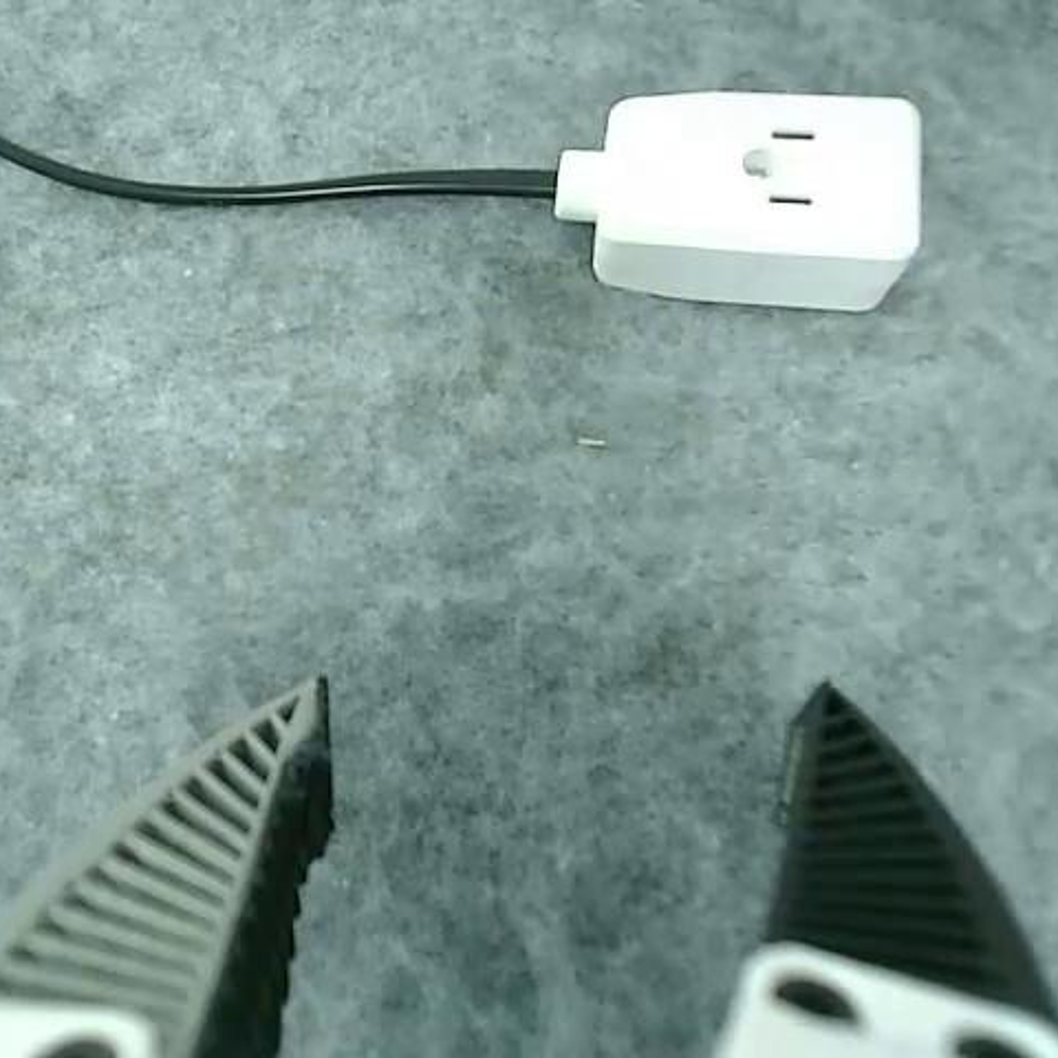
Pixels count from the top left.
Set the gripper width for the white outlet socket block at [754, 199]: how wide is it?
3.3 cm.
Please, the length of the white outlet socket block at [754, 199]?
5.6 cm.
